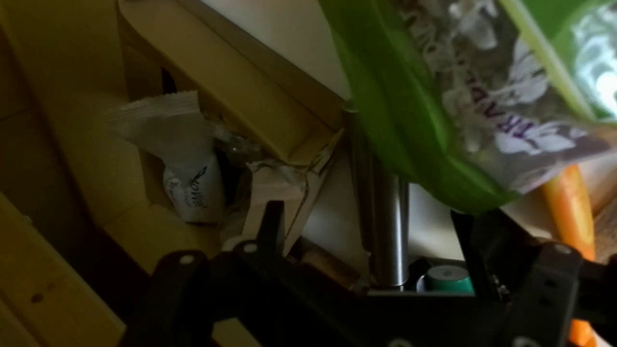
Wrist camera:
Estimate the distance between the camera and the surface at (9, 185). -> 237 mm
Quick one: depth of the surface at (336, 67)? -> 182 mm
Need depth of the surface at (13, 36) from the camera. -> 177 mm
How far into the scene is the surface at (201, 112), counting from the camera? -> 192 mm
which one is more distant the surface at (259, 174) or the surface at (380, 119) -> the surface at (259, 174)
